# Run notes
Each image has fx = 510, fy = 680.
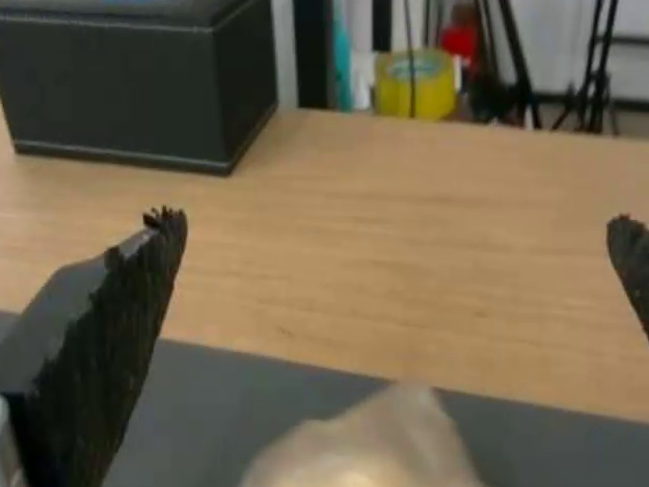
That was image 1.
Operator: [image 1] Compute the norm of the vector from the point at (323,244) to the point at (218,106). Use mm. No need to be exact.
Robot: approximately 122 millimetres
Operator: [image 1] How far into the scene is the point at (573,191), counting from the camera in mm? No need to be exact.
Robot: approximately 355 millimetres
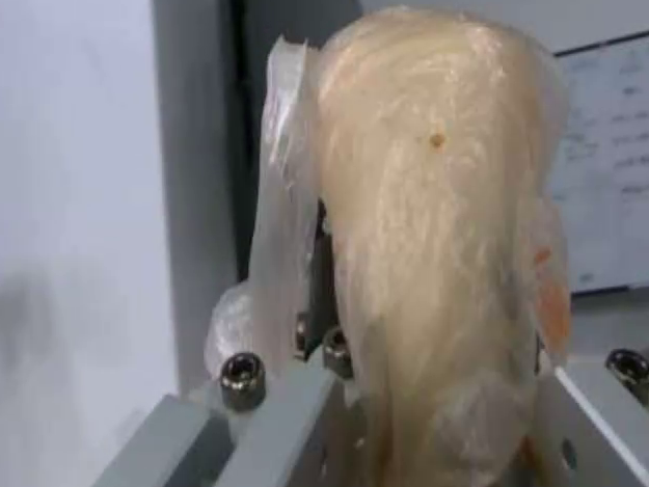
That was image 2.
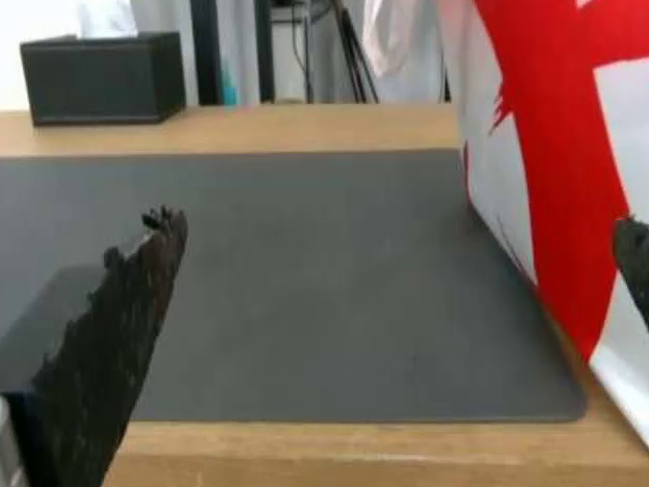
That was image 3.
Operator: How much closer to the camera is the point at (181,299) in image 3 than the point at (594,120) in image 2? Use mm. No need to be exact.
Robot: 2169 millimetres
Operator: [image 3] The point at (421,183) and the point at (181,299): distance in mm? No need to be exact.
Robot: approximately 271 millimetres
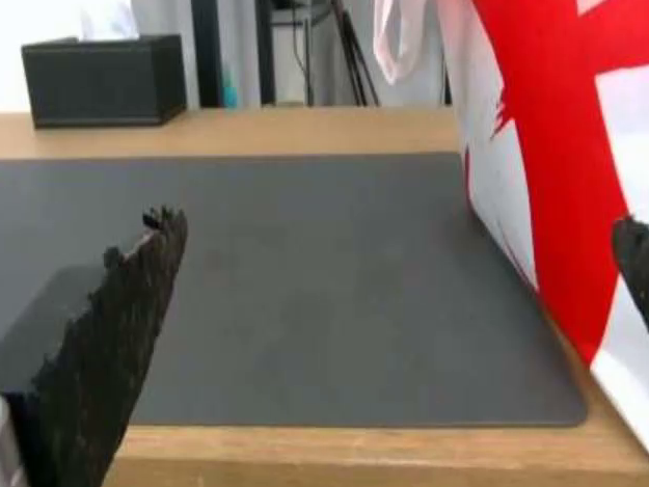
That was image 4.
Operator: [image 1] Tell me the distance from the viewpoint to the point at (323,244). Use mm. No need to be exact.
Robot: approximately 331 millimetres
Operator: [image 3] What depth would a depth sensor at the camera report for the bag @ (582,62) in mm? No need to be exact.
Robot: approximately 217 millimetres
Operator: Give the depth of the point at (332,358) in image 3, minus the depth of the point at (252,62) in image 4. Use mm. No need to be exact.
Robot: -1272 millimetres
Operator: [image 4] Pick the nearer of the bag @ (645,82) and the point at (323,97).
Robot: the bag @ (645,82)
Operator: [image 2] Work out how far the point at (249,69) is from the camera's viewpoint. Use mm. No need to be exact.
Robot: approximately 945 millimetres
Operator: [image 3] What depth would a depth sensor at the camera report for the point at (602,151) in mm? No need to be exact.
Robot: approximately 216 millimetres
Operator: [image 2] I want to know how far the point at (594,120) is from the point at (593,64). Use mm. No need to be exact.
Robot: approximately 223 millimetres
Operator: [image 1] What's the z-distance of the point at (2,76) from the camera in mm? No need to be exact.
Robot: approximately 422 millimetres
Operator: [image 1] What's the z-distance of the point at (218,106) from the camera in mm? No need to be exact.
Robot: approximately 383 millimetres
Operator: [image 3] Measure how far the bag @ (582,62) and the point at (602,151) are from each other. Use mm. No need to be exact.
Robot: approximately 31 millimetres
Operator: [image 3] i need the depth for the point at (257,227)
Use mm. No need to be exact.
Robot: approximately 465 millimetres
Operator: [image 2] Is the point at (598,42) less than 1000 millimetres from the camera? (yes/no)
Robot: no
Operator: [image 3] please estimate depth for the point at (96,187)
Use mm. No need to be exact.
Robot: approximately 568 millimetres
